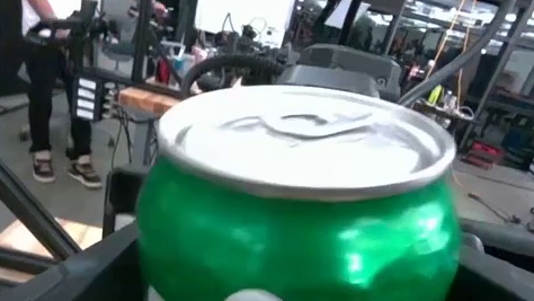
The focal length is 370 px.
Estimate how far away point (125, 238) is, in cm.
9.0
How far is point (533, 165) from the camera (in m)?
4.120
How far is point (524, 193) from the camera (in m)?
3.839
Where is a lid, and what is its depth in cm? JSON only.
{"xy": [290, 141], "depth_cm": 6.6}
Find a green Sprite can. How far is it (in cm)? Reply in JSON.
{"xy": [297, 219], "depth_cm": 5.4}
